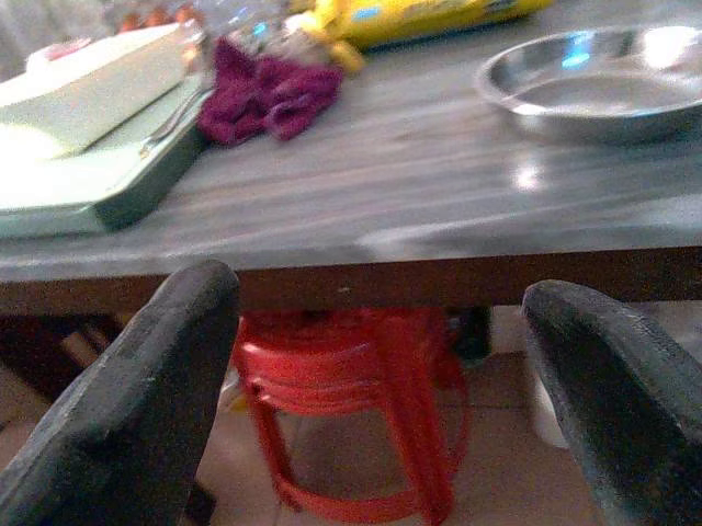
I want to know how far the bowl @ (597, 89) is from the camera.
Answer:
29.7 cm
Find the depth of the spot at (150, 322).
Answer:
7.1 cm
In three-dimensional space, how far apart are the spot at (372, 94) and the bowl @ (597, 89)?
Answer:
18.2 cm
